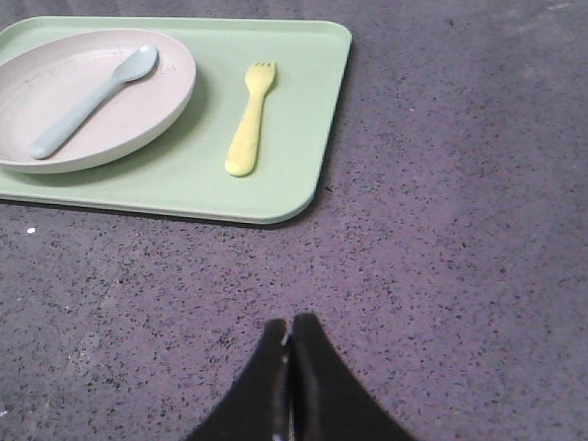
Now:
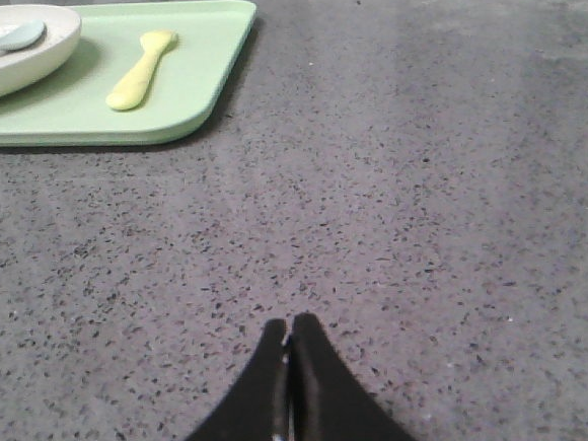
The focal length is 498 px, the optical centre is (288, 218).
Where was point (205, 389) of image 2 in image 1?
out of view
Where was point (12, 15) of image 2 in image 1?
[127, 37]
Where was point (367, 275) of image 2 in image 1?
[445, 397]
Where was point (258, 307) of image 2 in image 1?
hidden
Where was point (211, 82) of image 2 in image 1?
[311, 143]
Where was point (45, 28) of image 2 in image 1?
[157, 56]
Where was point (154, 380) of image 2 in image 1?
out of view
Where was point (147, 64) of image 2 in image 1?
[254, 116]
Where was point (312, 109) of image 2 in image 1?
[402, 189]
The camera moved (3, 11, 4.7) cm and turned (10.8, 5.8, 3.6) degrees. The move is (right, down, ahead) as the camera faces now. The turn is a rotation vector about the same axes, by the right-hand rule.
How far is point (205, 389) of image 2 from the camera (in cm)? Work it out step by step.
Match in image 1: out of view, so can't triangulate
Depth: about 15.6 cm
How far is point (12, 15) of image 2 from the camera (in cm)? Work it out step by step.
Match in image 1: (127, 37)
Lens distortion: small
With the camera's turn undone = (127, 37) rotated by (-10.8, -5.8, -3.6) degrees = (70, 144)
Shift in y = 144 - 15 = 129 px
Pixels from centre = 144 - 218 = -74 px
Depth = (focal length * move down - pixels from centre * move ahead) / shift = (498 * 11 - (-74) * 4.7) / 129 = (5478 - (-347.8)) / 129 = 5825.8 / 129 = 45.2 cm
